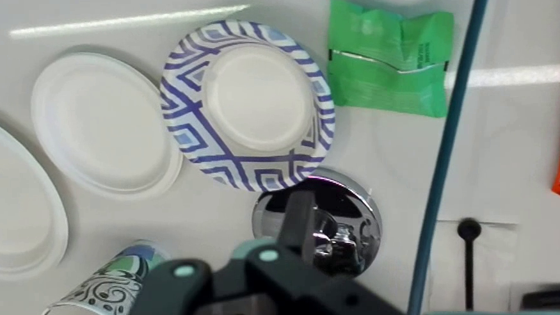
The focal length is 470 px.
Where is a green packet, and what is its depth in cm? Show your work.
Location: (387, 86)
Edge pixels: (328, 51), (448, 65)
Size in pixels = √((448 − 328)² + (65 − 51)²) = 121 px
Actual size ≈ 9.6 cm
Distance = focal length × actual size / size in pixels = 470 × 9.6 / 121 = 37.3 cm
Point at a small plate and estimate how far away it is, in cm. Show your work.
Location: (106, 123)
Edge pixels: (74, 53), (129, 200)
Size in pixels = √((129 − 74)² + (200 − 53)²) = 157 px
Actual size ≈ 14.7 cm
Distance = focal length × actual size / size in pixels = 470 × 14.7 / 157 = 44.0 cm
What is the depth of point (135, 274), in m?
0.463
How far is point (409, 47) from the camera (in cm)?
35.2
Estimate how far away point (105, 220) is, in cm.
50.9
